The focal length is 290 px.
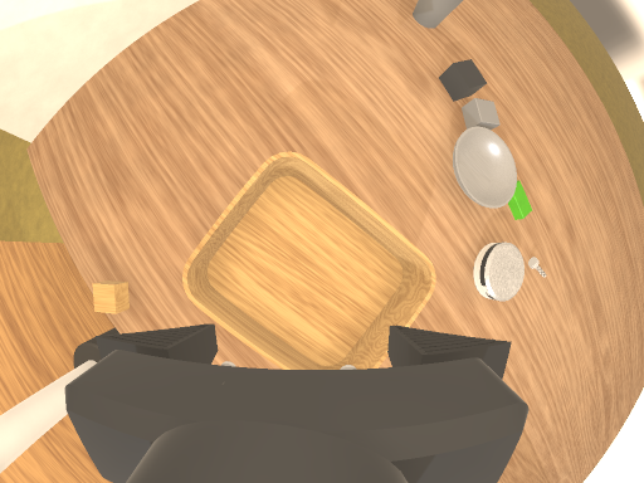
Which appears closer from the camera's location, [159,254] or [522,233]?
[159,254]

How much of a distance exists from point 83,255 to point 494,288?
572mm

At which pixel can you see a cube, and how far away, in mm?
[111,297], 272 mm

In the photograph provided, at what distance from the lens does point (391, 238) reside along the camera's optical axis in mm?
292

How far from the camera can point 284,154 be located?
0.26 metres

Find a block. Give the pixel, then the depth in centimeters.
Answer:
(481,113), 33.9 centimeters

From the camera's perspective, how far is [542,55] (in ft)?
1.40

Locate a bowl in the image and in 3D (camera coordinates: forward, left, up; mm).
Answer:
(484, 167), at (377, -249, 112)

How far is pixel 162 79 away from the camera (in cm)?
31.8

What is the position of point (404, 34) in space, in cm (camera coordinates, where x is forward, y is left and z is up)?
(37.1, -13.6, 34.2)

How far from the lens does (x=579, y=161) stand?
426 millimetres

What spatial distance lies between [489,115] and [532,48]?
1.186 ft

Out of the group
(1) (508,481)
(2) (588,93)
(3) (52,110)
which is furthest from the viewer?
(2) (588,93)

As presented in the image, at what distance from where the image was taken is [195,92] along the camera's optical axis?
32.5 cm

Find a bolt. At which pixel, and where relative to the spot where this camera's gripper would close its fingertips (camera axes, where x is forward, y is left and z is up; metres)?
(533, 263), offset (0.253, -0.356, 0.009)

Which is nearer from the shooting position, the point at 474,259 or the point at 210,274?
the point at 210,274

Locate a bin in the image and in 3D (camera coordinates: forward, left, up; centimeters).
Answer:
[307, 271], at (33.7, 1.7, -3.5)

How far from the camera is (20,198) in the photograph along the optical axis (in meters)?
0.91

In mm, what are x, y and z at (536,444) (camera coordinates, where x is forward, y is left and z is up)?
(401, -491, -465)

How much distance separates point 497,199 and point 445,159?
9.8 centimetres

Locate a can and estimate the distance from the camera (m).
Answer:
(498,271), 0.341 m

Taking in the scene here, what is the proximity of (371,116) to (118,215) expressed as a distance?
364 mm

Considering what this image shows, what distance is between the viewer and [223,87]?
33.0cm
